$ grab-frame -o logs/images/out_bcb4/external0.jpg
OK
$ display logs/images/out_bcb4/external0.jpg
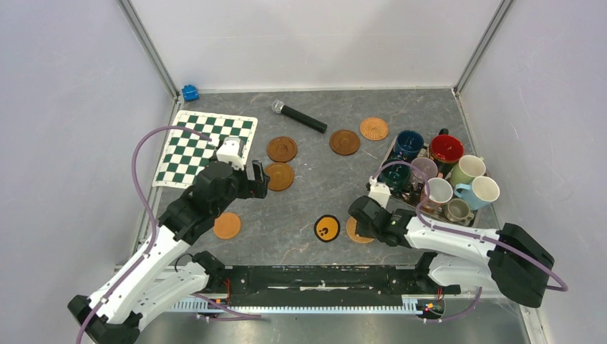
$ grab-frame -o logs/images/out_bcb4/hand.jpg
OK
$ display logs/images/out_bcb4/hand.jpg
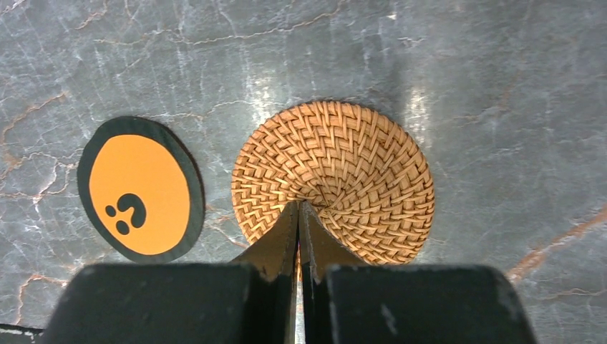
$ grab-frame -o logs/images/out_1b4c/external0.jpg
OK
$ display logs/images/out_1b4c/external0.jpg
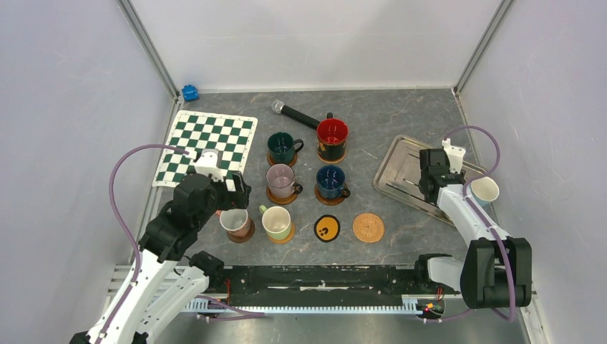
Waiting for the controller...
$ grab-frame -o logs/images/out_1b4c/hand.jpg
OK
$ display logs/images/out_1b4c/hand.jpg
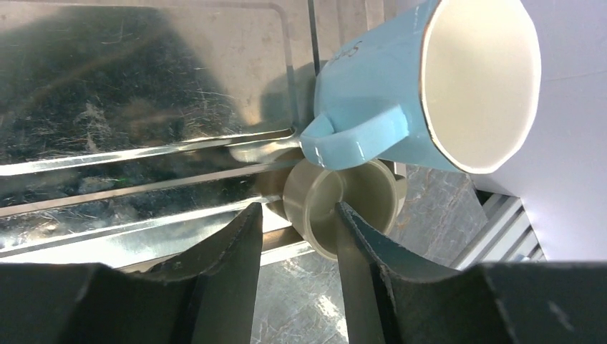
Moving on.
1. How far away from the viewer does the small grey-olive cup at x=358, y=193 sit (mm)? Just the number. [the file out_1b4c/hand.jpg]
217
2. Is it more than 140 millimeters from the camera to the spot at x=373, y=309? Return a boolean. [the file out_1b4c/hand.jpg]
false
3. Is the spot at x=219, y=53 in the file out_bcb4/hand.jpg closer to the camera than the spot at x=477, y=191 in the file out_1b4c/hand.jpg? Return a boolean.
true
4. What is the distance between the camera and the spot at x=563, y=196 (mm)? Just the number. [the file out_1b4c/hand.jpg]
288
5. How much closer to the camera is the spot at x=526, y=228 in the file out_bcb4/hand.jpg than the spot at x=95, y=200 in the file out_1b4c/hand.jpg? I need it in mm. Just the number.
38
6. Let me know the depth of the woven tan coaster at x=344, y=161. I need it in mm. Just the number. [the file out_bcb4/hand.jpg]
142
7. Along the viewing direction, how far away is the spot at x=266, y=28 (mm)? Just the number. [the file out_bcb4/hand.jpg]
138
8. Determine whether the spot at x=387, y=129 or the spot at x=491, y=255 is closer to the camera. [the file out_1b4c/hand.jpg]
spot at x=387, y=129
